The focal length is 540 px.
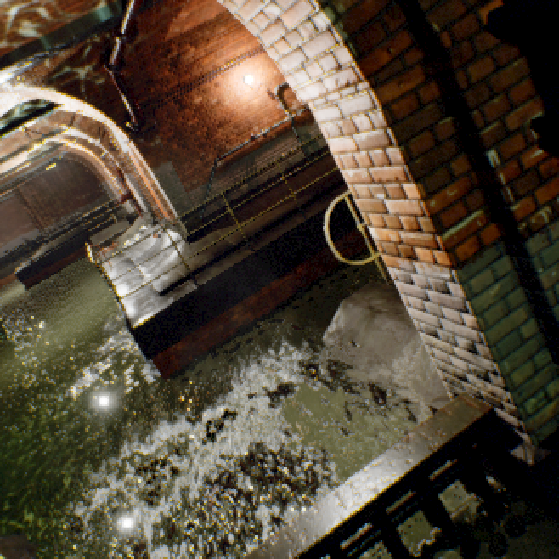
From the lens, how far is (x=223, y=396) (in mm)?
10724

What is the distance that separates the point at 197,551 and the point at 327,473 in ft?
3.93

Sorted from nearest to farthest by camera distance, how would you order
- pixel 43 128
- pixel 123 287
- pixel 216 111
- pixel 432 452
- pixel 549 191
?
pixel 549 191 < pixel 432 452 < pixel 216 111 < pixel 123 287 < pixel 43 128

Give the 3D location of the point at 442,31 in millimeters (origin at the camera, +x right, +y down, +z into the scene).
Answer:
(672, -1040, 2276)

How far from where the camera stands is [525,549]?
10.0ft

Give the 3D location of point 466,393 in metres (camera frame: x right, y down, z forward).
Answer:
(1.09, 0.66, 3.39)

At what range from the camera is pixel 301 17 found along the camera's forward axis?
238cm

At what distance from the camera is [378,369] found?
16.1 feet

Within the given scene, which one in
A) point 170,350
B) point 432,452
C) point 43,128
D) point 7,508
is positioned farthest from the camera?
point 7,508

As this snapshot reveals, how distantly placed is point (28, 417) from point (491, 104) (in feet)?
86.2

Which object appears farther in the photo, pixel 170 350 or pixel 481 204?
pixel 170 350

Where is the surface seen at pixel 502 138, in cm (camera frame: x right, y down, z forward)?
(98, -64, 248)

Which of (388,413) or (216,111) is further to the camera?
(216,111)

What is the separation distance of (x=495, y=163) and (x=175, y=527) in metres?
4.24

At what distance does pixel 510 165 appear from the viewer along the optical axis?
2.52m

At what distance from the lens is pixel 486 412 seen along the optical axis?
318 cm

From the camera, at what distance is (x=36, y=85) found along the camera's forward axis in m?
9.22

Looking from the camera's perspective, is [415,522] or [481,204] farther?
[415,522]

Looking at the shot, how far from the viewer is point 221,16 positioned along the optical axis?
1170 cm

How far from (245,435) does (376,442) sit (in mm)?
7124

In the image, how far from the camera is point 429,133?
2.53m

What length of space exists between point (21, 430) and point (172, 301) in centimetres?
1720

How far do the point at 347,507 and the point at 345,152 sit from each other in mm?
1893
